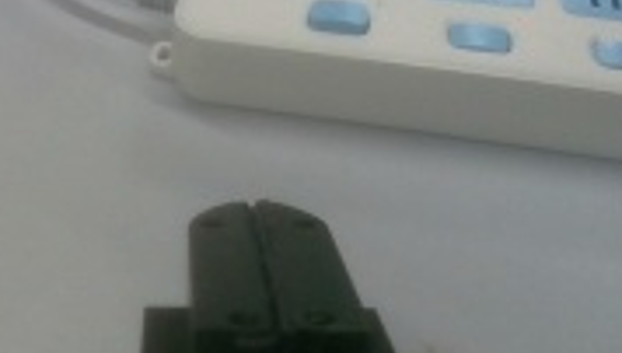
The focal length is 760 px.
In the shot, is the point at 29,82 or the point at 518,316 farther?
the point at 29,82

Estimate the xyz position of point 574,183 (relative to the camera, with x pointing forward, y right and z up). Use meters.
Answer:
(0.248, 0.079, -0.003)

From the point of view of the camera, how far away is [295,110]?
0.245 meters

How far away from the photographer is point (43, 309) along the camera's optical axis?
7.64 inches

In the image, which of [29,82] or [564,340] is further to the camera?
[29,82]

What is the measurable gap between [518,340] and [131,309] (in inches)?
4.05

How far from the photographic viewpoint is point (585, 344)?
21.3cm

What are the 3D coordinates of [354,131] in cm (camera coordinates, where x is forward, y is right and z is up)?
(25.0, 1.3, 1.4)

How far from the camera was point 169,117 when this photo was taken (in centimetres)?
24.4

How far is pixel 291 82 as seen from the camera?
237mm

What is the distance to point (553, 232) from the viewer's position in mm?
235

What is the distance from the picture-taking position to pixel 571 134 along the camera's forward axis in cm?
24.4

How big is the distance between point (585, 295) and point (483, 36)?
80 millimetres

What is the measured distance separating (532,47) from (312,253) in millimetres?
159

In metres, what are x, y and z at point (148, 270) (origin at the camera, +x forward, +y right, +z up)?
(0.207, -0.045, -0.026)

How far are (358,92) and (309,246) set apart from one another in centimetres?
13.8

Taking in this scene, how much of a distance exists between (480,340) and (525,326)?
0.045 feet

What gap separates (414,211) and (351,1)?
0.218ft

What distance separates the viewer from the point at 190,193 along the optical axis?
225 mm

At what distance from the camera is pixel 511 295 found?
0.219 meters
